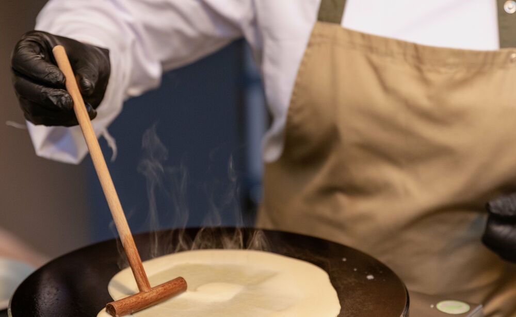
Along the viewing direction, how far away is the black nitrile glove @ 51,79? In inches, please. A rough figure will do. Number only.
32
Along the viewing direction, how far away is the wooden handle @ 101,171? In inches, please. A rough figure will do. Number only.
31
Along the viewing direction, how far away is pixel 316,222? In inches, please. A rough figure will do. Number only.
40
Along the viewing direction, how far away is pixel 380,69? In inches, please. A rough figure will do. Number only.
38
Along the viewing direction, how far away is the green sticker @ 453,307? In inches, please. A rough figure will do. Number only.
32
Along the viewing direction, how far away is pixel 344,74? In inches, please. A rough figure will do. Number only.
38
